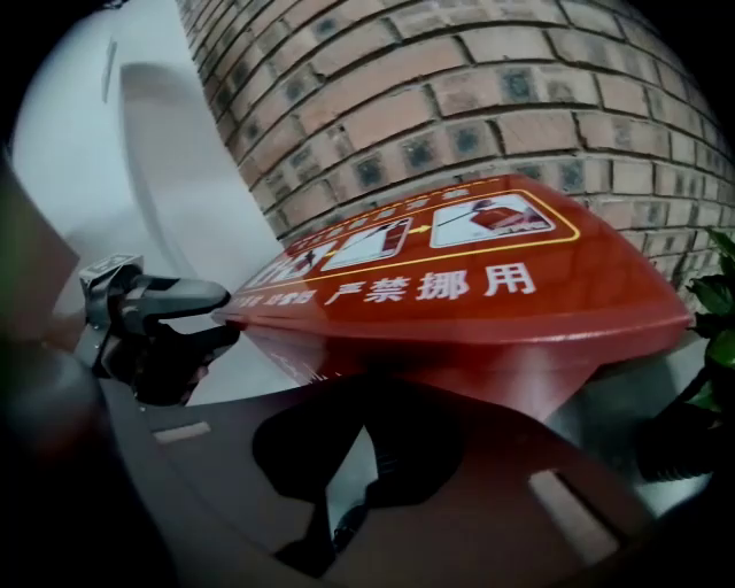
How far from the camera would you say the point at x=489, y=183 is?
about 5.3 inches
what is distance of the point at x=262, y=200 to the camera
about 12.0 inches
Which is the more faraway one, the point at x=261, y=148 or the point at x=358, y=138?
the point at x=261, y=148
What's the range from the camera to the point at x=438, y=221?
about 4.5 inches
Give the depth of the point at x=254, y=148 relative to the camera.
about 9.3 inches
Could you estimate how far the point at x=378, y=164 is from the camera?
about 8.3 inches
